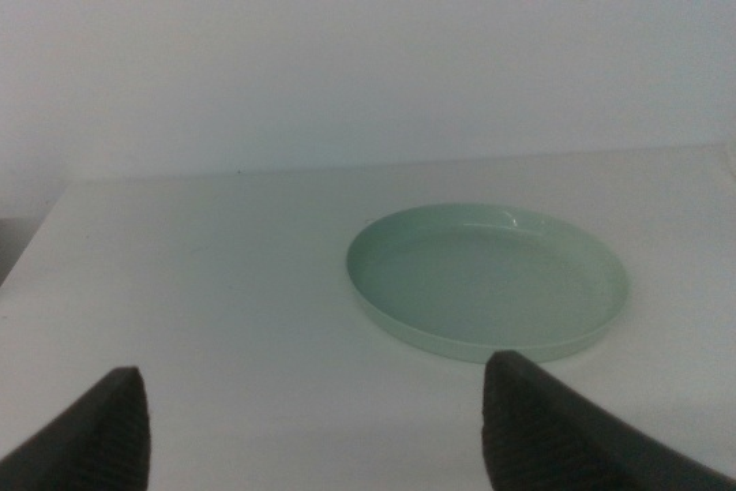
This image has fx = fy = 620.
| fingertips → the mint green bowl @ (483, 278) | 340 millimeters |
